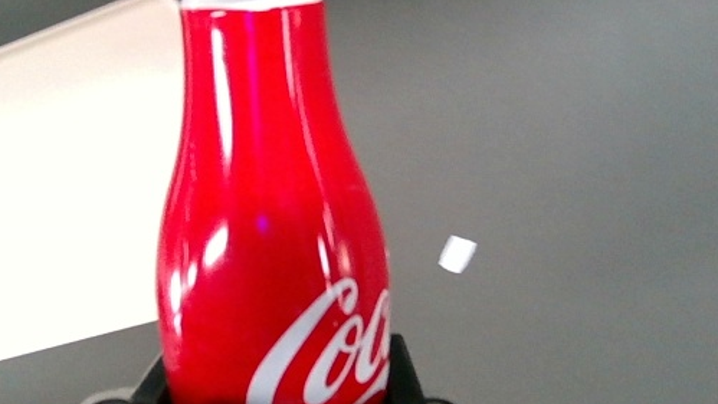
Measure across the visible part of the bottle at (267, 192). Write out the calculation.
Actual size ≈ 3.9 cm
Edges: (169, 192), (370, 192)
Size in pixels = 370 − 169 = 201 px
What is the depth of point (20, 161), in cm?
49.5
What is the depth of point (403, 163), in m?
0.448
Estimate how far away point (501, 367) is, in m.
0.463
